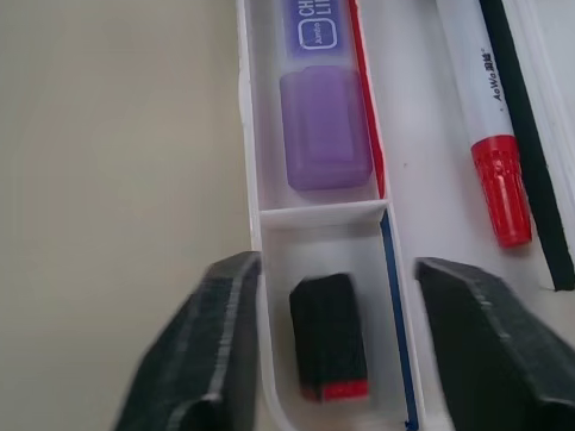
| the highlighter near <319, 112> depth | 141 millimetres |
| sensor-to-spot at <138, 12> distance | 167 millimetres |
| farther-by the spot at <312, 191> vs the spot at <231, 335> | 75 millimetres |
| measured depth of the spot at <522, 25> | 153 millimetres |
